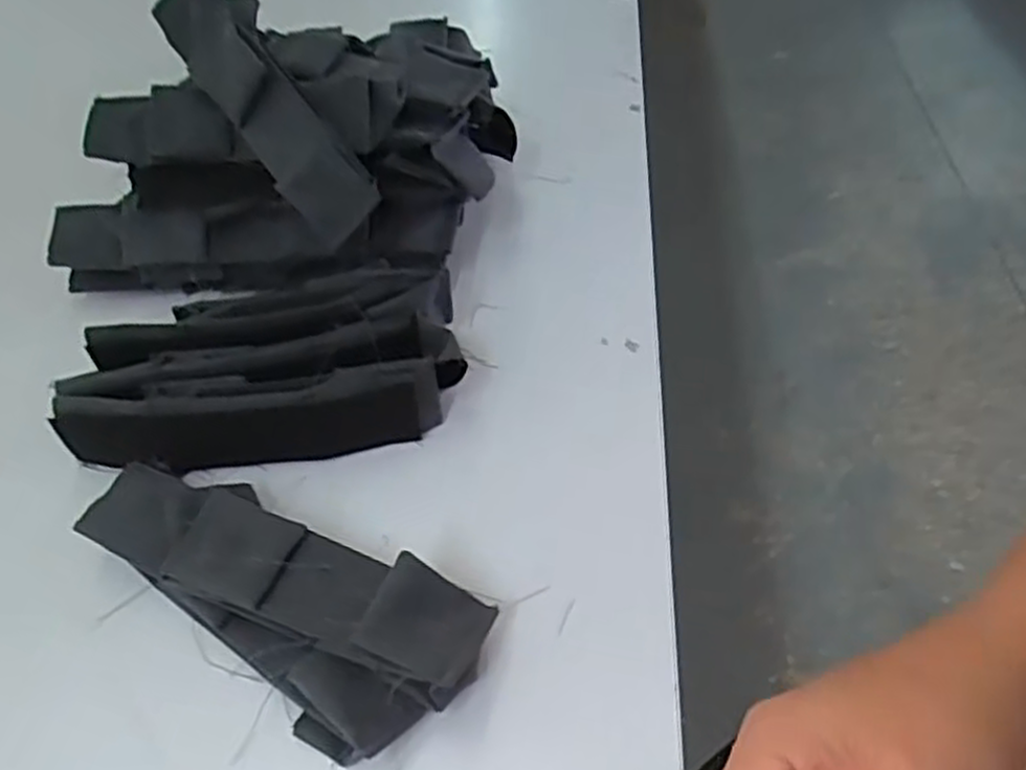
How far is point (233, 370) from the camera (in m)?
0.430
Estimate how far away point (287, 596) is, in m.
0.364
